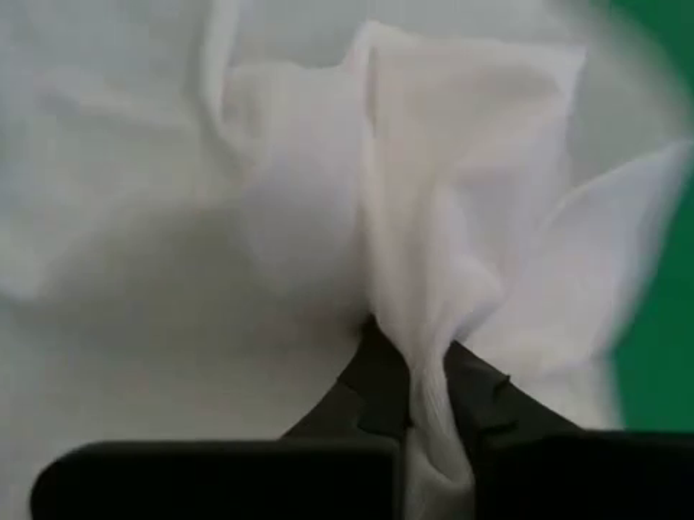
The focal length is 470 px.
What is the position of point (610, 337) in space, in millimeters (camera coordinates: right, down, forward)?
(82, 24, 142)

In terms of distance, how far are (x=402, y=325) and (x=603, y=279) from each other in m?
0.080

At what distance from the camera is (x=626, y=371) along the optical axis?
143mm

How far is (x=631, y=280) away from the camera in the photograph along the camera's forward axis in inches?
5.67

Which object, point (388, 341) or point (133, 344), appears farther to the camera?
point (133, 344)

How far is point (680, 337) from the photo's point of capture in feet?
0.473

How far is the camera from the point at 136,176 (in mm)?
131

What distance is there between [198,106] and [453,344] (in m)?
0.099

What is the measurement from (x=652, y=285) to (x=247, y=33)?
0.485 ft

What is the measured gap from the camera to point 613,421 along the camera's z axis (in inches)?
5.50

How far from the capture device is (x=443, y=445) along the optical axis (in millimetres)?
75

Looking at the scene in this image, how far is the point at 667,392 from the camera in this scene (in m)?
0.143

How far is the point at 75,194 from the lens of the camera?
0.130 metres

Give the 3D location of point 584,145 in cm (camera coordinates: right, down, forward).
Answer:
(7.6, -3.7, 14.6)

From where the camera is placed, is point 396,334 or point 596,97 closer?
point 396,334

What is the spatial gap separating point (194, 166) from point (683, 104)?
0.155 meters

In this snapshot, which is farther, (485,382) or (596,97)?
(596,97)
